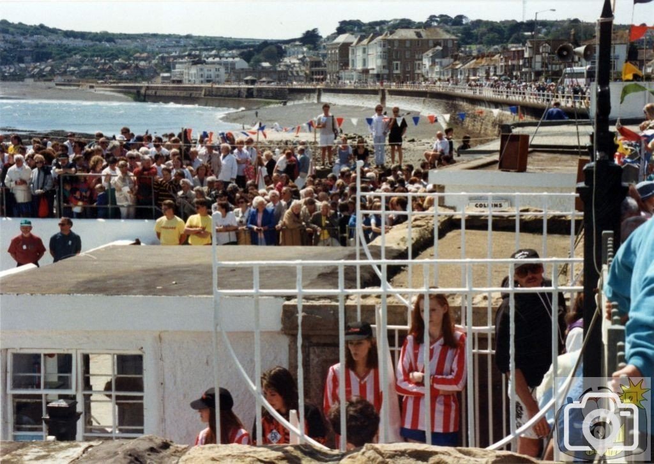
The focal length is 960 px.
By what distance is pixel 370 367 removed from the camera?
5.88m

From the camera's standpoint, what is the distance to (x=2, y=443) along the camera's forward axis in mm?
3777

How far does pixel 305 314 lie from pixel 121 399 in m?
1.88

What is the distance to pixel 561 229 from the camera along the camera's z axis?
418 inches

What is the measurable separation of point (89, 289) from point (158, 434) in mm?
1301

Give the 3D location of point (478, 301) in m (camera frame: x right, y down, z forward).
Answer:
(1.07, 0.49, 6.79)

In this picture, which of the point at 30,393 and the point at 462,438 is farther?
the point at 30,393

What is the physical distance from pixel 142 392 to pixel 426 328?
3302 mm

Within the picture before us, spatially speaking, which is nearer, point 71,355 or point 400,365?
point 400,365

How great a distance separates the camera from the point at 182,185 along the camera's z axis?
50.5 feet

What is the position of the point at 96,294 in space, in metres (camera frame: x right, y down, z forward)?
(-1.80, 0.49, 7.48)

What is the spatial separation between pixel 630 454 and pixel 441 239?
24.6ft

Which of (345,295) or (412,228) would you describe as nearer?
(345,295)

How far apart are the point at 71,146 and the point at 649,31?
1269cm

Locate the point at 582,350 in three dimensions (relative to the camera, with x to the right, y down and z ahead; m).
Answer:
(1.13, 0.53, 4.25)

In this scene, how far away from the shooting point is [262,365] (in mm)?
7223

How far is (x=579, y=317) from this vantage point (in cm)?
557

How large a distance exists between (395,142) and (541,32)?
44757 mm

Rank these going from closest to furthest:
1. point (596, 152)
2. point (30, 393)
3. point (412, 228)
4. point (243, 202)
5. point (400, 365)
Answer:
1. point (596, 152)
2. point (400, 365)
3. point (30, 393)
4. point (412, 228)
5. point (243, 202)

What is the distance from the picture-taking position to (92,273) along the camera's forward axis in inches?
337

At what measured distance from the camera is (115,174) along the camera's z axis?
16.0 m

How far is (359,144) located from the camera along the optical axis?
18891 millimetres

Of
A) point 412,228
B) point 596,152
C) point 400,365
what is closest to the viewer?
point 596,152
